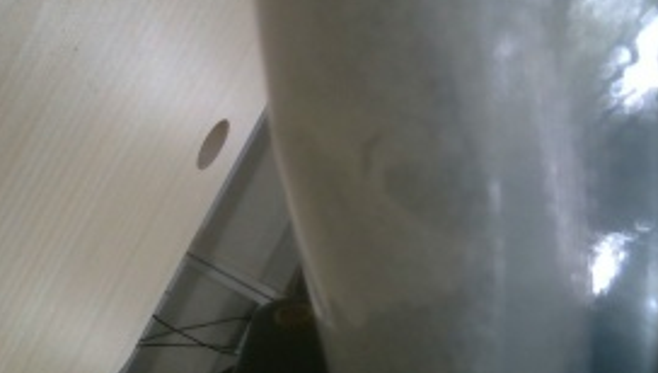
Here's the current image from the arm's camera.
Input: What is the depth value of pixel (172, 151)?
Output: 407 mm
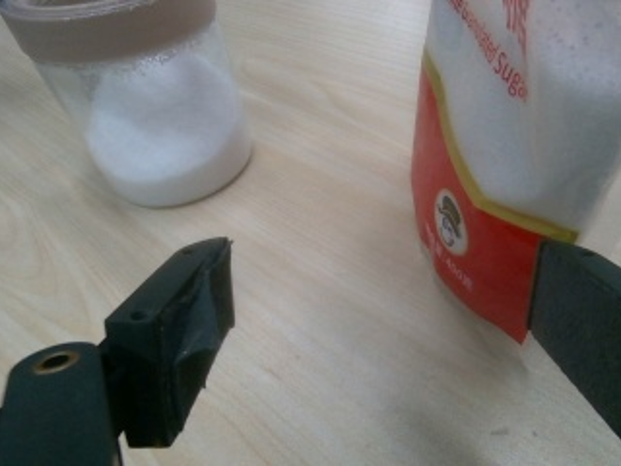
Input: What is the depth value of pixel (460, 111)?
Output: 119 mm
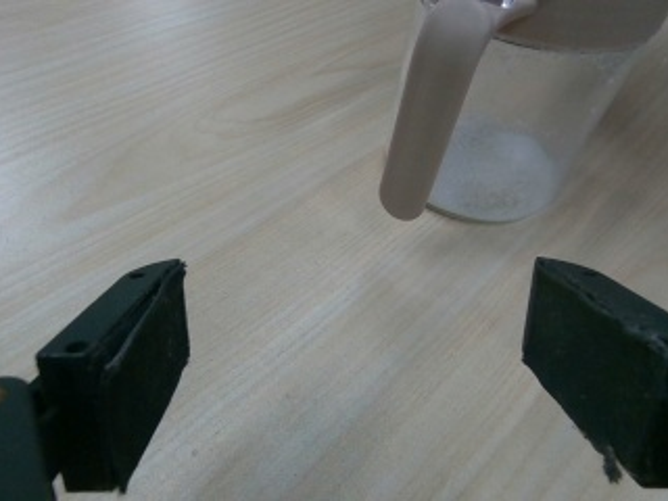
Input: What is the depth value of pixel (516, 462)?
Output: 130 mm
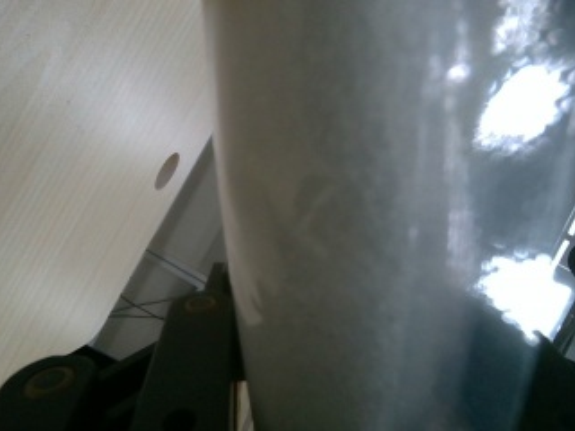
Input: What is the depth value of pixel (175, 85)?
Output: 365 mm
